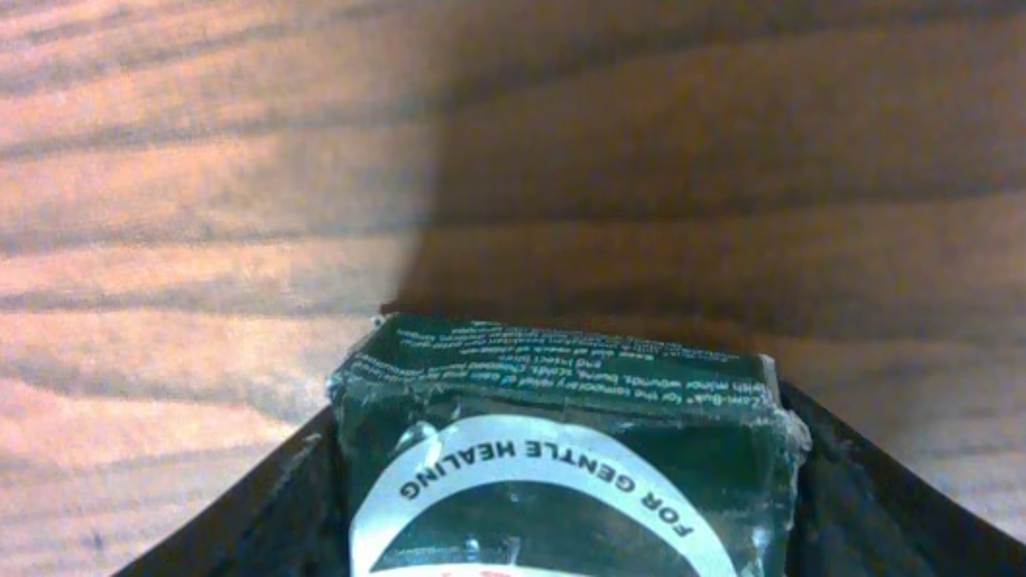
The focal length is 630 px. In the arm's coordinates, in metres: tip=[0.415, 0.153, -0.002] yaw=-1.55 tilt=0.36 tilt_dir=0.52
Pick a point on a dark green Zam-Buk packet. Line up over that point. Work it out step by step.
Dark green Zam-Buk packet: at (577, 454)
Where the gripper would land: (546, 456)
Offset right in the picture ~ 0.007 m
Offset up in the picture ~ 0.009 m
Picture right, in the arm's axes = (cos(yaw), sin(yaw)) = (cos(-1.55), sin(-1.55)) = (0.021, -1.000)
Picture up, in the arm's axes = (-sin(yaw), cos(yaw)) = (1.000, 0.021)
Move = offset right * picture right + offset up * picture up = 0.007 * (0.021, -1.000) + 0.009 * (1.000, 0.021) = (0.009, -0.007) m
Goal = tip + move = (0.415, 0.153) + (0.009, -0.007) = (0.424, 0.146) m
Length of the move = sqrt(0.009**2 + (-0.007)**2) = 0.011 m
Lined up to begin with (within 0.02 m)? 0.011 < 0.02, so yes
